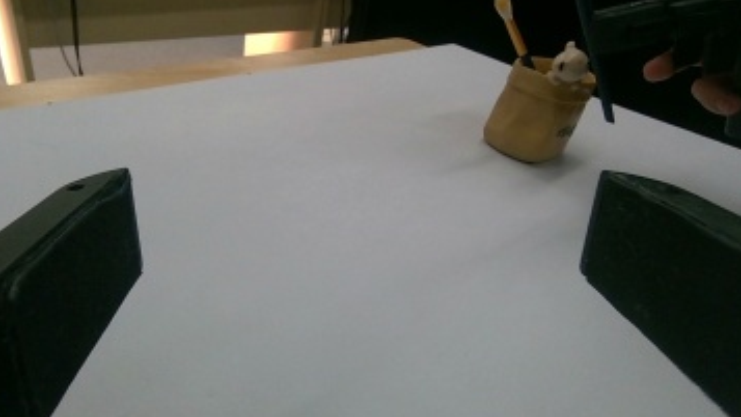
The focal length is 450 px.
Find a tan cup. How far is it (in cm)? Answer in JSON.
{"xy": [540, 106], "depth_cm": 38.1}
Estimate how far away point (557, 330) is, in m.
0.241
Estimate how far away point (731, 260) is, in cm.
6.3
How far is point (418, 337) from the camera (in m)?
0.225
